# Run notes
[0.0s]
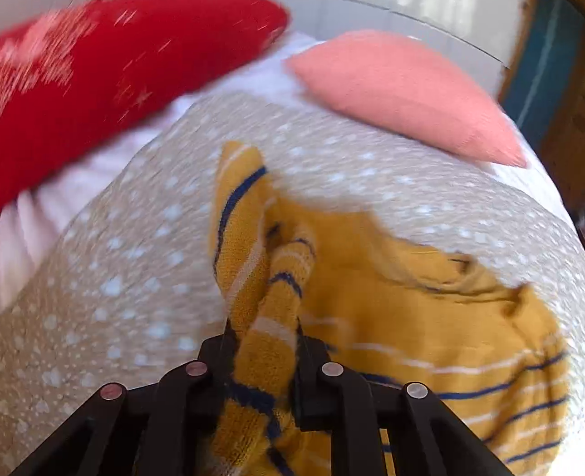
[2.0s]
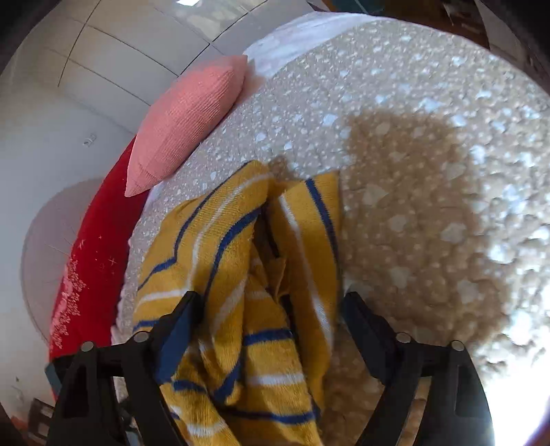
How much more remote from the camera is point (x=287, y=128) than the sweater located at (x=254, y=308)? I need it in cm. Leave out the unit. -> 11
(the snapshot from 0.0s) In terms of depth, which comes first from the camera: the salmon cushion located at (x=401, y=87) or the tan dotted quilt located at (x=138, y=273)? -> tan dotted quilt
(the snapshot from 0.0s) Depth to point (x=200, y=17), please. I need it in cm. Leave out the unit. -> 37
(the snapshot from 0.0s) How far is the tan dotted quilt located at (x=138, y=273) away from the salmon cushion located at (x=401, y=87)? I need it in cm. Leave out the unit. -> 40
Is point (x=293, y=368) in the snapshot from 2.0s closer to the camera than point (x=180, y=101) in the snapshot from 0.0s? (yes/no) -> Yes
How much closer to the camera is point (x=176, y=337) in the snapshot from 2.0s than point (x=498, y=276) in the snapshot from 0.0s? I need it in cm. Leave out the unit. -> 17
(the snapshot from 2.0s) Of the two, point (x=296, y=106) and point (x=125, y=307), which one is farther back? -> point (x=125, y=307)
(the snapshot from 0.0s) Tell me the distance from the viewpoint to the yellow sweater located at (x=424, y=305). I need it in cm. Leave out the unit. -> 19
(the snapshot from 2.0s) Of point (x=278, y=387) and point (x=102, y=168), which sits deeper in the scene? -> point (x=102, y=168)
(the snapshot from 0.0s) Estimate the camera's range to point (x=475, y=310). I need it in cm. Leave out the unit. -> 19
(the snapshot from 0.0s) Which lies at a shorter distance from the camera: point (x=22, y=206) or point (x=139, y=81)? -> point (x=22, y=206)
